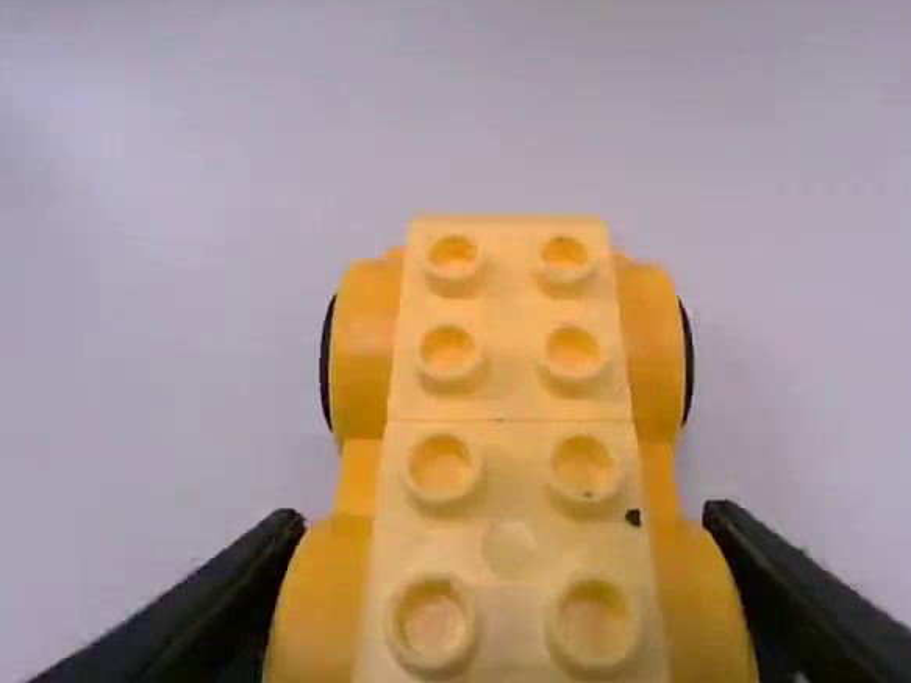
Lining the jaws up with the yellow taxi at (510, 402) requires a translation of 0 millimeters right and 29 millimeters up.
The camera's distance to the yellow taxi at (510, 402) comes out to 78 millimeters.
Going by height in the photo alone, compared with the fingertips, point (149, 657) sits lower.
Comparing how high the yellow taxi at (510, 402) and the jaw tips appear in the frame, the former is higher.
